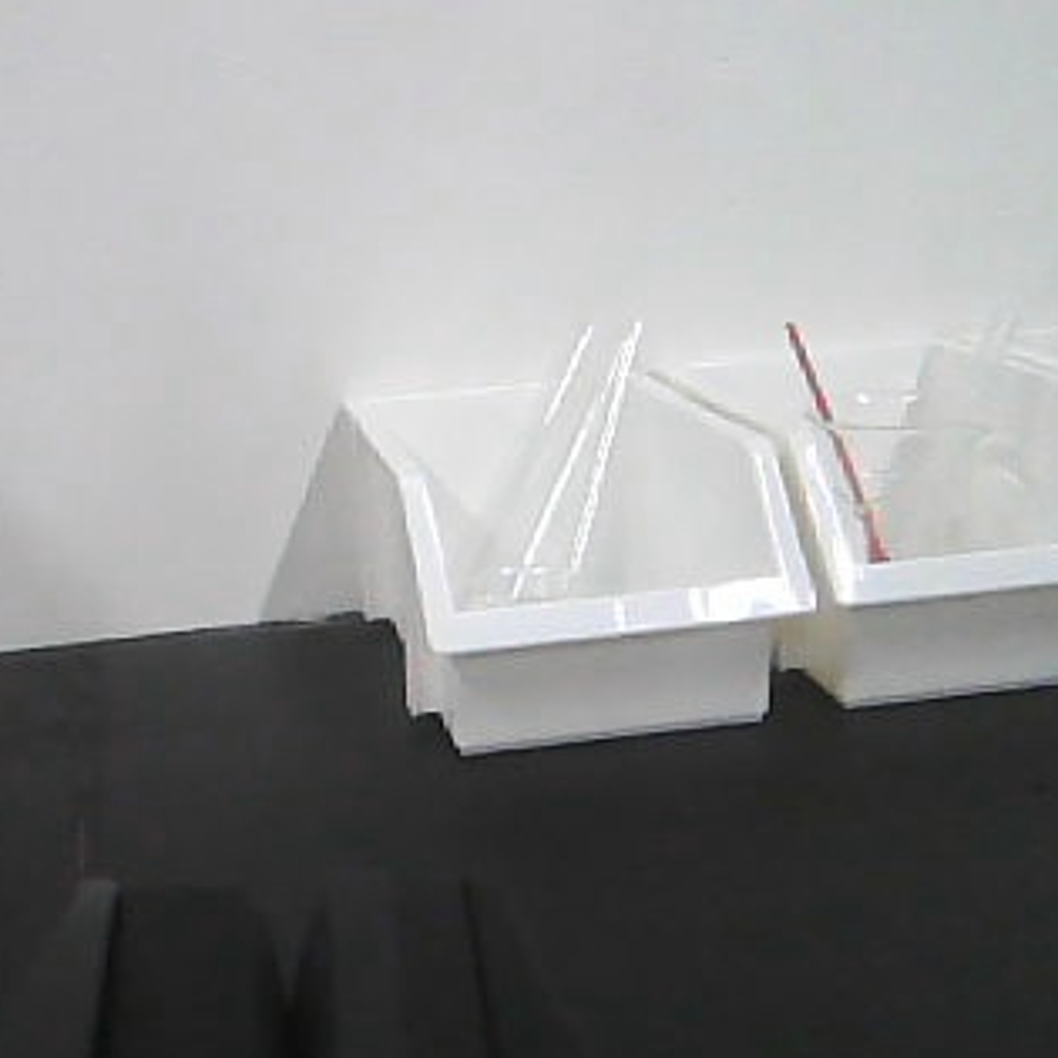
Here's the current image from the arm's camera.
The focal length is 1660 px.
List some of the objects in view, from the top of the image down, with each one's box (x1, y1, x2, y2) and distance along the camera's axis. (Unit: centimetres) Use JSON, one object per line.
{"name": "white plastic bin", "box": [346, 380, 813, 752], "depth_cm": 72.8}
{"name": "clear plastic cup", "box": [806, 390, 1028, 564], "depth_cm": 84.4}

